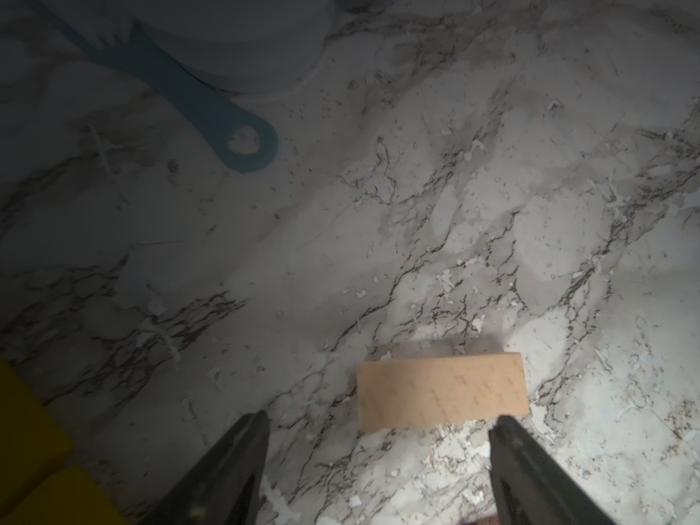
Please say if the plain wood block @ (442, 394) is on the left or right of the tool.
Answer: Right
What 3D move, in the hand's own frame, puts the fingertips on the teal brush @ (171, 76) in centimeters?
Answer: Left 10.7 centimeters, up 8.7 centimeters and forward 12.5 centimeters
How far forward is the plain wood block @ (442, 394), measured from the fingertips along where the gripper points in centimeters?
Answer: 3.4 centimeters
